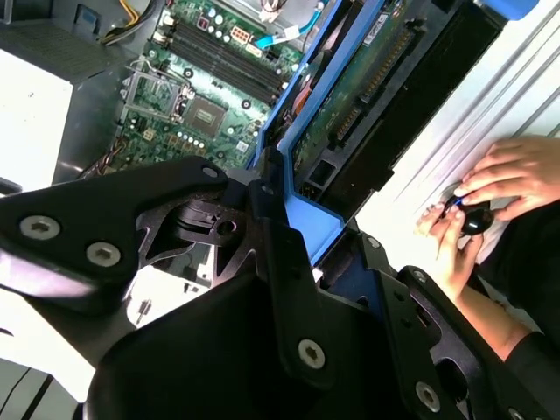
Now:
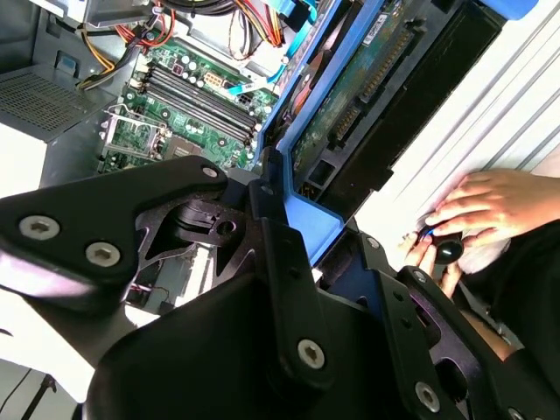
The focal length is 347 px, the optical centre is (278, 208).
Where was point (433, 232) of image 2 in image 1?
[462, 201]
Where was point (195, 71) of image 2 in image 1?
[221, 25]
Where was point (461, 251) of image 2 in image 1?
[489, 222]
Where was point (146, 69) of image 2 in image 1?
[171, 22]
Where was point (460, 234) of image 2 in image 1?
[489, 204]
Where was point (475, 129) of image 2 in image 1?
[508, 93]
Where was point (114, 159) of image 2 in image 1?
[134, 122]
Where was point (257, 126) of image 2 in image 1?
[284, 86]
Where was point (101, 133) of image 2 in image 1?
[123, 91]
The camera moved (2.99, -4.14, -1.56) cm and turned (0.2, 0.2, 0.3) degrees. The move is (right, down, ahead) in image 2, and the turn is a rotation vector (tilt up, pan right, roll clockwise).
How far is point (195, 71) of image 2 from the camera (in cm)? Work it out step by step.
Same point in image 1: (221, 25)
Lens distortion: small
Corrected for the turn = (221, 25) rotated by (-0.2, -0.2, -0.3) degrees = (219, 27)
Disparity in y = 27 - 71 = -44 px
Pixels from centre = 27 - 208 = -181 px
Depth = (focal length * move down - pixels from centre * move ahead) / disparity = (347 * (-4.14) - (-181) * (-1.56)) / (-44) = (-1436.58 - 282.36) / (-44) = -1718.94 / (-44) = 39.1 cm
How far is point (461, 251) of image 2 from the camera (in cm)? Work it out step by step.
Same point in image 1: (489, 222)
Lens distortion: small
Corrected for the turn = (489, 222) rotated by (-0.2, -0.2, -0.3) degrees = (487, 222)
Disparity in y = 222 - 251 = -29 px
Pixels from centre = 222 - 208 = 14 px
Depth = (focal length * move down - pixels from centre * move ahead) / disparity = (347 * (-4.14) - 14 * (-1.56)) / (-29) = (-1436.58 - (-21.84)) / (-29) = -1414.74 / (-29) = 48.8 cm
